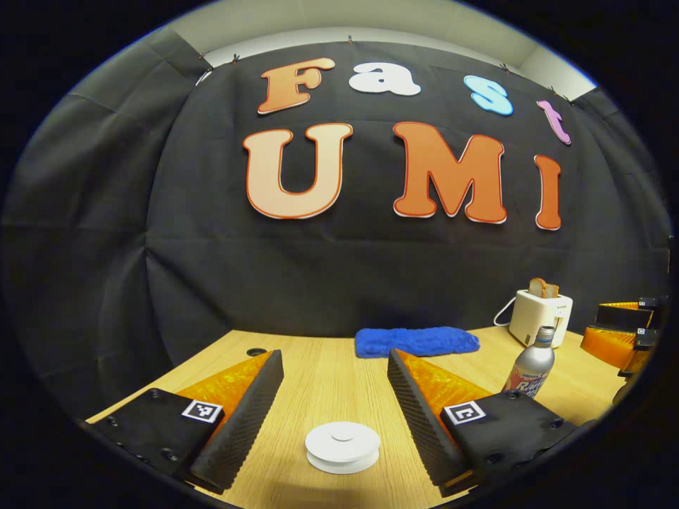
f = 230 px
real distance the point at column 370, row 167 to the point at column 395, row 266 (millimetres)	325
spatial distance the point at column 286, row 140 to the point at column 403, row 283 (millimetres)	611
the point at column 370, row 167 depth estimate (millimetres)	602
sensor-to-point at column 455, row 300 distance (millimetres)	631
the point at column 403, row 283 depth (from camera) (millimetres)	643
